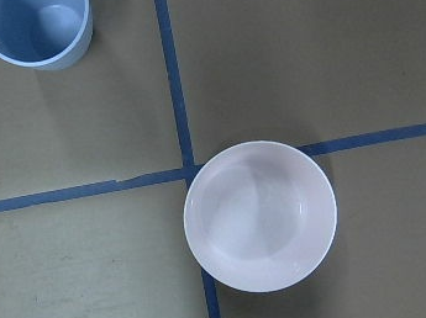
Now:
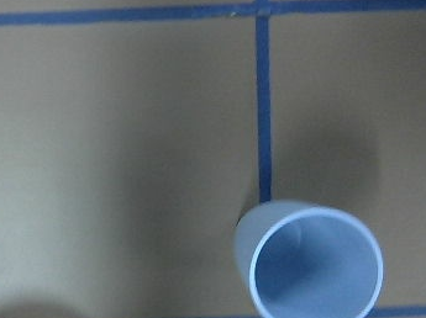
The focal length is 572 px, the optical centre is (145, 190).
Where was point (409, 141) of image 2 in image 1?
out of view
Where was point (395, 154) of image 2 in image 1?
out of view
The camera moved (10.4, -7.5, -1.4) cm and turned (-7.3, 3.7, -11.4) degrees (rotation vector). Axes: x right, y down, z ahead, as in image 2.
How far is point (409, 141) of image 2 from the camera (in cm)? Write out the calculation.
Same point in image 1: out of view, so can't triangulate
Depth ≈ 44.3 cm
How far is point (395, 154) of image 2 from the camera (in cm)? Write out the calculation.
Same point in image 1: out of view, so can't triangulate
Depth ≈ 44.4 cm
